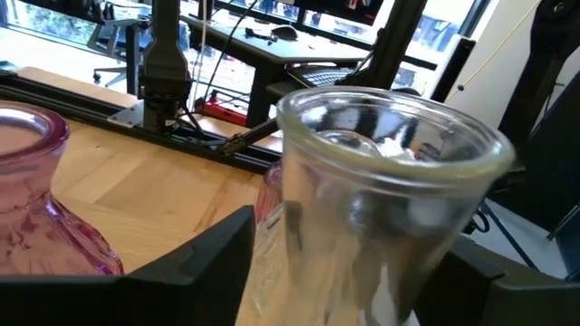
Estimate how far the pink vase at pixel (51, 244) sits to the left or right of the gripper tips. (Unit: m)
0.088 m left
